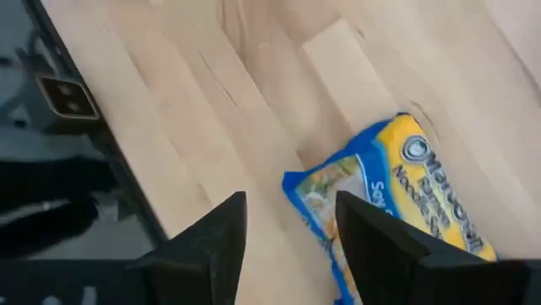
end effector tip to the blue-and-yellow noodle packet @ [397, 199] distance (centimetres): 12.0
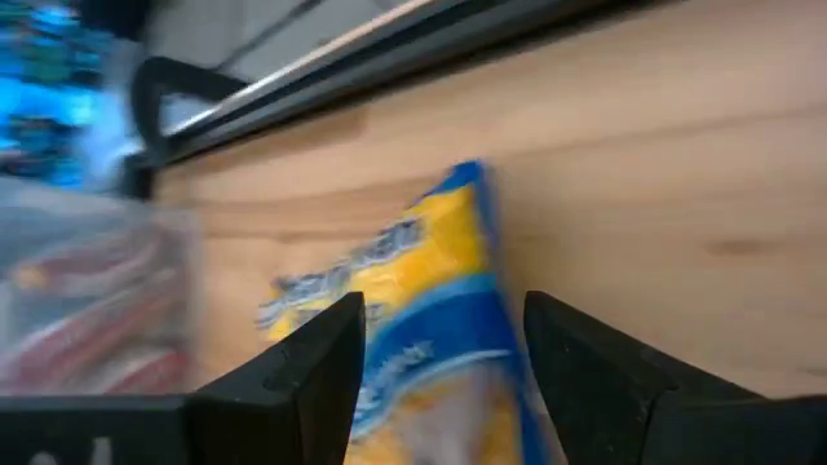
end effector tip to the packet @ [414, 310] distance (centimetres): 1.3
